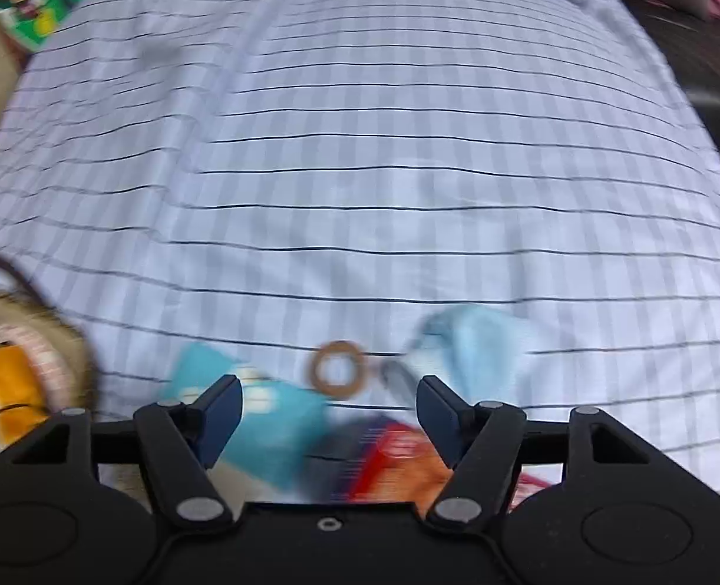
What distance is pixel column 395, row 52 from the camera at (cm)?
It's about 44.6 centimetres away.
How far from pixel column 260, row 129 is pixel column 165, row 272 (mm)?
Around 169 millimetres, point to point.
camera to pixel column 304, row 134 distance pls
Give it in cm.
About 39.0 centimetres from the camera.
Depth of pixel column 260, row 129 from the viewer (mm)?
The camera is 398 millimetres from pixel column 260, row 129.
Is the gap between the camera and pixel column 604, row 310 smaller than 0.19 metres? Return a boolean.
False
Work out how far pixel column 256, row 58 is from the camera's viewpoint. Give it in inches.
About 18.0 inches from the camera.
